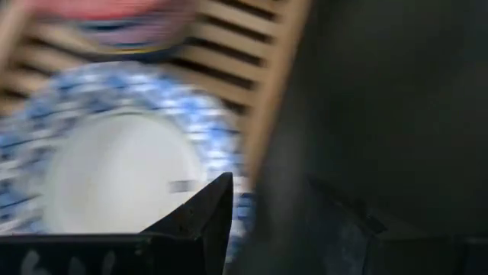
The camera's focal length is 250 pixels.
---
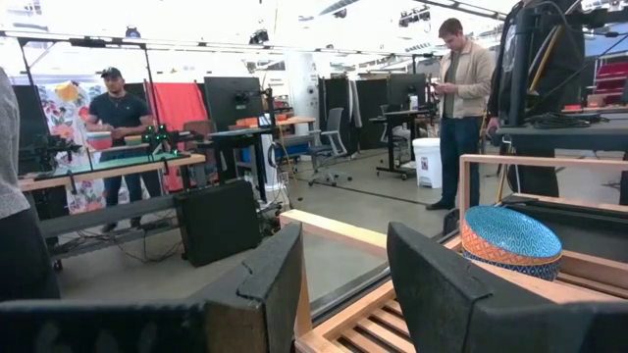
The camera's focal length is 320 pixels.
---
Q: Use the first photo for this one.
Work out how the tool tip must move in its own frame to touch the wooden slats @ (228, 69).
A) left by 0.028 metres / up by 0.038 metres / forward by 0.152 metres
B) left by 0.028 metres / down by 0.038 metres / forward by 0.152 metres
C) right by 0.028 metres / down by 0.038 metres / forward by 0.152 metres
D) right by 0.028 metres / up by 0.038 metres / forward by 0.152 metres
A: A)
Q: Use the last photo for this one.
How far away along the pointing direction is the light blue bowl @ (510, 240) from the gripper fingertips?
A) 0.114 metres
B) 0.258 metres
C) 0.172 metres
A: B)
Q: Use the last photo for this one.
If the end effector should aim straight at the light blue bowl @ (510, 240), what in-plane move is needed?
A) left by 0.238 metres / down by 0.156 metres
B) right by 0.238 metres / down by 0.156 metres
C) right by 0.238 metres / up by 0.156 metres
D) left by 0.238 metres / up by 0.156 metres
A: B)
